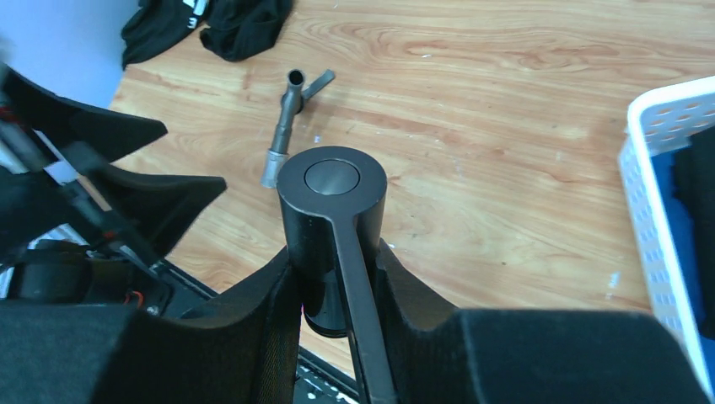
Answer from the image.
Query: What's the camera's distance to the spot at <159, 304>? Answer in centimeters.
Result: 48.6 centimeters
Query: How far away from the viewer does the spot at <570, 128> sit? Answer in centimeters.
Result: 32.9 centimeters
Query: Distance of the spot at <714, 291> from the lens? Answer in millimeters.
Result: 230 millimeters
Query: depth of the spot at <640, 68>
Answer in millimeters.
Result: 316 millimeters
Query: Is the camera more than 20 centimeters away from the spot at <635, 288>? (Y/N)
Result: Y
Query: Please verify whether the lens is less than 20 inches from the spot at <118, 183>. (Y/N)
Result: Y
